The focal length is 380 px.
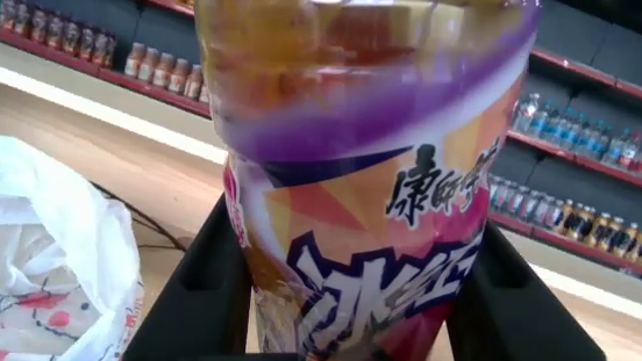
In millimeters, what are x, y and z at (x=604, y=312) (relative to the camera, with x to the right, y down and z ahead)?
(422, 198, 569)

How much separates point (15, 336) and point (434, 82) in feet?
1.38

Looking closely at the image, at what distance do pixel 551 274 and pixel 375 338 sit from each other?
48.2cm

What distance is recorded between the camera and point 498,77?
0.06m

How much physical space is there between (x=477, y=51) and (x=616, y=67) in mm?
2270

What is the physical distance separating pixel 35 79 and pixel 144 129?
145mm

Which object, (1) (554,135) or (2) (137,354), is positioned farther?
(1) (554,135)

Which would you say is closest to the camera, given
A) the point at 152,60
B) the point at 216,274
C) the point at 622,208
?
the point at 216,274

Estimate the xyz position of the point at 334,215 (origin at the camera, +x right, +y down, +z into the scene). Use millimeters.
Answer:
(2, 6, 68)

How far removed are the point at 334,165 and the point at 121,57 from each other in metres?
2.15

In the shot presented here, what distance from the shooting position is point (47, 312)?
0.36 metres

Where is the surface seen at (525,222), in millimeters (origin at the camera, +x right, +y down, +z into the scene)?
(959, 199, 1807)

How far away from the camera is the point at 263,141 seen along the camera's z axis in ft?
0.21

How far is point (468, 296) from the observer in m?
0.08

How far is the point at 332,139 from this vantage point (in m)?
0.06

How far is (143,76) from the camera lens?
1721 mm

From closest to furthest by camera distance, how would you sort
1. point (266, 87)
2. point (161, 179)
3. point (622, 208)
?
1. point (266, 87)
2. point (161, 179)
3. point (622, 208)

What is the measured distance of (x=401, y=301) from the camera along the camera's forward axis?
0.08 m

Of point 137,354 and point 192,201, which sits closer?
point 137,354

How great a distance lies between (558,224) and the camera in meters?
1.78

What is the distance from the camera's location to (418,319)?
84mm

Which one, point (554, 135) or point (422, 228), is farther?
point (554, 135)
